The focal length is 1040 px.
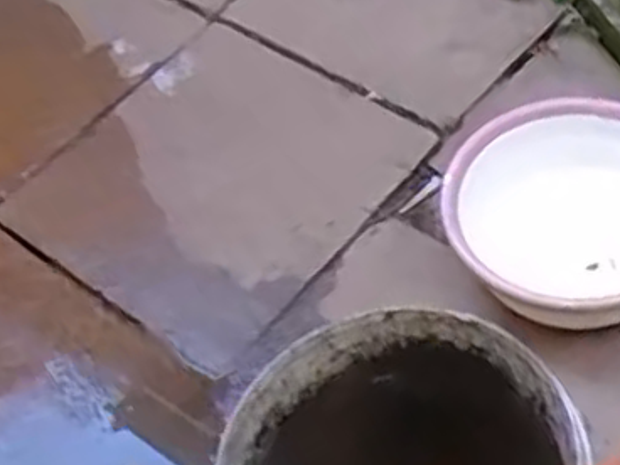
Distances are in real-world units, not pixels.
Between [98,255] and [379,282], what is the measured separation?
402 millimetres

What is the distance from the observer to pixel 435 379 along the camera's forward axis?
1034 millimetres

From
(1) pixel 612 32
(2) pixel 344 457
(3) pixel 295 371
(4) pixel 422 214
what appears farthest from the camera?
(1) pixel 612 32

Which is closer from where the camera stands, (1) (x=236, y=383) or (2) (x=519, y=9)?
(1) (x=236, y=383)

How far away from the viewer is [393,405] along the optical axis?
1033 mm

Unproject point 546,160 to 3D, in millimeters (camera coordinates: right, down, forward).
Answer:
(326, -99, 1411)

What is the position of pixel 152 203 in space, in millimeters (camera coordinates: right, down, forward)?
(-232, -44, 1593)

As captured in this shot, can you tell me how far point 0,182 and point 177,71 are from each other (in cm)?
35.0

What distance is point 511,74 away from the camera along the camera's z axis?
1717 millimetres

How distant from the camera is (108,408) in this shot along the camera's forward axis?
136.9 centimetres

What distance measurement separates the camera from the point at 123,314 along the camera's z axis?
1.408 meters

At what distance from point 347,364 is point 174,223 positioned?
2.235 ft

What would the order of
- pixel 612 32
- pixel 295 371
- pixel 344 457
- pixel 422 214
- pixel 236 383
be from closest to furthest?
pixel 295 371
pixel 344 457
pixel 236 383
pixel 422 214
pixel 612 32

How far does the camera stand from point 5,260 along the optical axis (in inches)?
59.85

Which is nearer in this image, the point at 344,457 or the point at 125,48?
the point at 344,457

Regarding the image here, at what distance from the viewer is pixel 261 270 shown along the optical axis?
1.482 metres

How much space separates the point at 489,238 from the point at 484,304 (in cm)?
9.6

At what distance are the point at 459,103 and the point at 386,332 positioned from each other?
2.708 ft

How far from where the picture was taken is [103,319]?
1417 mm

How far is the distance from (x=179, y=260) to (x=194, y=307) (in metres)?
0.121

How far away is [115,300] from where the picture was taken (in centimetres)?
145.1

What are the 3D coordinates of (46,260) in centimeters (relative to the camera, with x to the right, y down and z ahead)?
(-36.7, 3.9, 152.1)

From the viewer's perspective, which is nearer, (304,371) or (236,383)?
(304,371)
